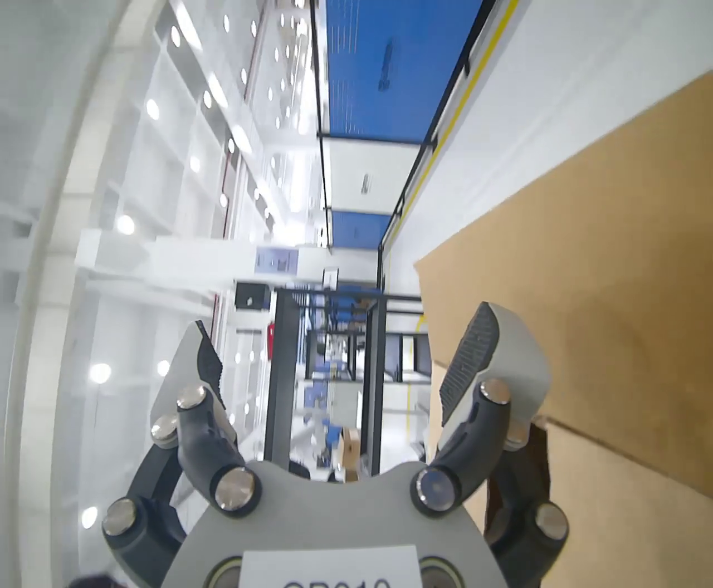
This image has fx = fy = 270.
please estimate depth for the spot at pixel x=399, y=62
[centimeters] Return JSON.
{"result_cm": 182.6}
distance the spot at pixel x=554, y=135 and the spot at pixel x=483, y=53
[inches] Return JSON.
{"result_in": 45.0}
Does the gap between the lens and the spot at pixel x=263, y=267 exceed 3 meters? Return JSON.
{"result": true}
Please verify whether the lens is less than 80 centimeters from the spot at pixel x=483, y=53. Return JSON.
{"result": false}
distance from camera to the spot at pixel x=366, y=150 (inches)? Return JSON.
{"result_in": 104.4}
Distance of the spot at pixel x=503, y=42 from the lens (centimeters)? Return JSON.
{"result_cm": 142.5}
